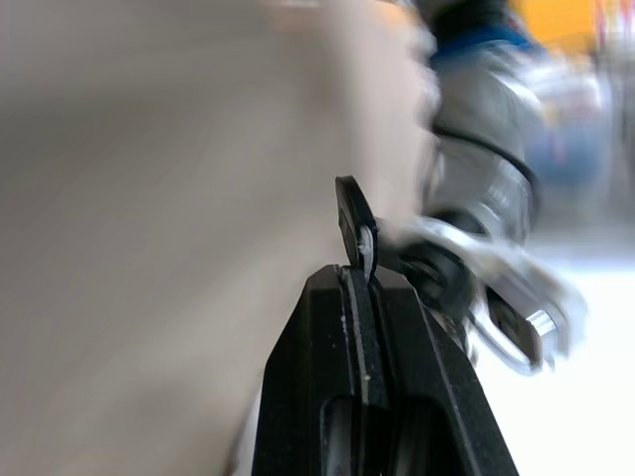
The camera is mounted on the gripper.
Of the surface at [434, 307] and the surface at [453, 51], the one with the larger depth is the surface at [453, 51].
The picture puts the surface at [496, 86] at a depth of twenty-three centimetres.
The z-distance from the camera to the surface at [506, 118] is twenty-three centimetres.
Of the surface at [339, 343] and the surface at [427, 297], the camera is farther from the surface at [427, 297].
Measured in 3D, the distance from the surface at [434, 307] to the surface at [506, 118] is twelve centimetres.
Looking through the camera, the surface at [537, 131] is about twenty-four centimetres away.
